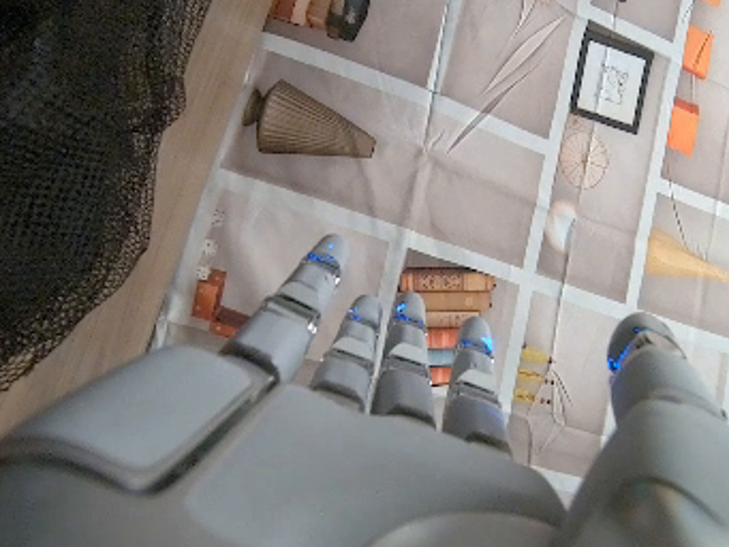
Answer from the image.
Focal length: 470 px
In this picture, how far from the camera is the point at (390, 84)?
545 millimeters
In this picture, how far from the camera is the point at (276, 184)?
519 millimeters
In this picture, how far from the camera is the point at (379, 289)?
515 millimeters
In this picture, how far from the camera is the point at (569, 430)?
517 millimeters
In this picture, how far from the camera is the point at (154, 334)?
487 millimeters
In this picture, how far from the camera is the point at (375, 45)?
550 millimeters
